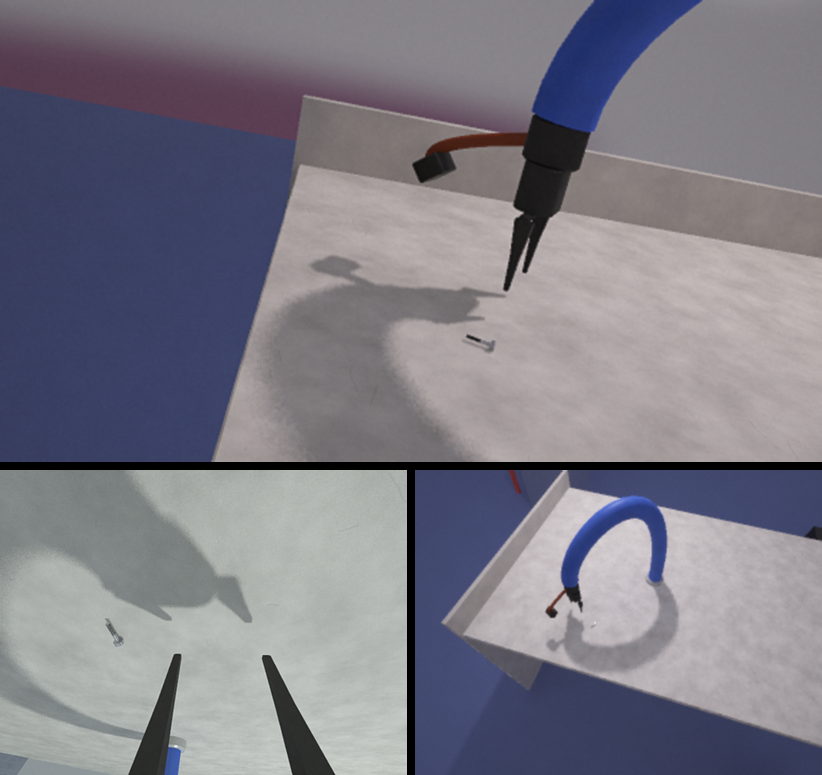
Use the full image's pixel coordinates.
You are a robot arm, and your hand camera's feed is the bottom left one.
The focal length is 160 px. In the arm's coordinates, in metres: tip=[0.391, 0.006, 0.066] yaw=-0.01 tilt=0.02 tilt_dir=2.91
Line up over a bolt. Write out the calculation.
Bolt: pixel (117, 639)
Going straight down, the gripper lands at: (220, 629)
Error right in the image ≈ -0.106 m
Error up in the image ≈ -0.011 m
Image right, in the arm's axes = (cos(yaw), sin(yaw)) = (cos(-0.01), sin(-0.01)) = (1.000, -0.010)
Image up, in the arm's axes = (-sin(yaw), cos(yaw)) = (0.010, 1.000)
Move = error right * image right + error up * image up = -0.106 * (1.000, -0.010) + (-0.011) * (0.010, 1.000) = (-0.106, -0.010) m
New position = tip + move = (0.391, 0.006) + (-0.106, -0.010) = (0.285, -0.004) m
Distance to move = sqrt((-0.106)^2 + (-0.010)^2) = 0.106 m
Lined up to begin with (within 0.02 m)? 0.106 >= 0.02, so no
